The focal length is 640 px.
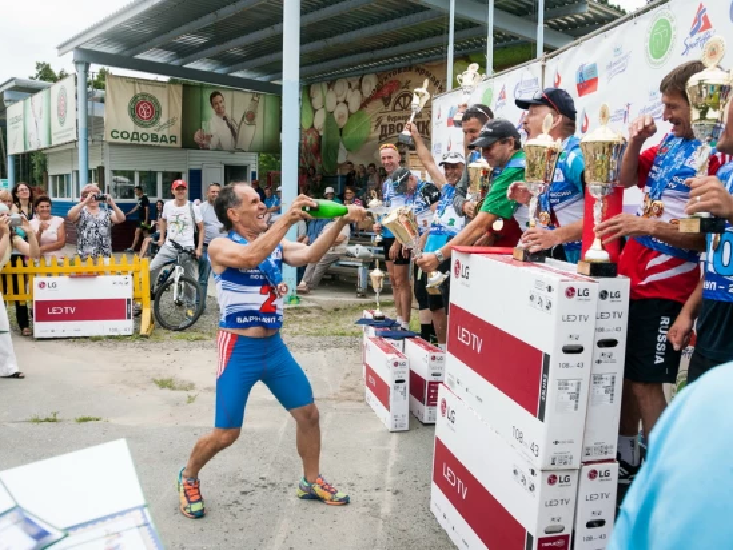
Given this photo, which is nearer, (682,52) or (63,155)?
(682,52)

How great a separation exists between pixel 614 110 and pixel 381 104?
1367 centimetres

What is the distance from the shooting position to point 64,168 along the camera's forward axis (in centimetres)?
2368

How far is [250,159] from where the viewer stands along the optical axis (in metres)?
21.3

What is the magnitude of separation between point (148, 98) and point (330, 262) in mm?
8486

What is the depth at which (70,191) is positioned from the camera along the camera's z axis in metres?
23.8

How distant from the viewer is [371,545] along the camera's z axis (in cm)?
311

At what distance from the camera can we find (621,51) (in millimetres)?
4494

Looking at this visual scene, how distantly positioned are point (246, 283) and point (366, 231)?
861 cm

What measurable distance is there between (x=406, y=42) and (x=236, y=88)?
19.7 ft

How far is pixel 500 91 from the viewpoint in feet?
21.7

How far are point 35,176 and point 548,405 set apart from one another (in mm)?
42879

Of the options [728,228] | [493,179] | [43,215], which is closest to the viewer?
[728,228]

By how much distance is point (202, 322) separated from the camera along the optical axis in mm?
8451

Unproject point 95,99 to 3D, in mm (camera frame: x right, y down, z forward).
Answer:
(-8230, -5331, 19232)

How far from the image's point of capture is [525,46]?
14096 millimetres

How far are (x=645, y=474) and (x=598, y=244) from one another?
1806 mm

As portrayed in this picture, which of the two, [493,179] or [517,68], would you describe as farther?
[517,68]

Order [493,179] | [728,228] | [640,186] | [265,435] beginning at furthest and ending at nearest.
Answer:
[265,435] → [493,179] → [640,186] → [728,228]

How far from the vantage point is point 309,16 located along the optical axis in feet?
45.0

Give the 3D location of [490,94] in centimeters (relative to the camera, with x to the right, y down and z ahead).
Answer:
(132, -193, 681)

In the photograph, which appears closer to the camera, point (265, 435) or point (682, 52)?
point (682, 52)

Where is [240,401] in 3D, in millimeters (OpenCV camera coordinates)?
(-651, 654, 3297)
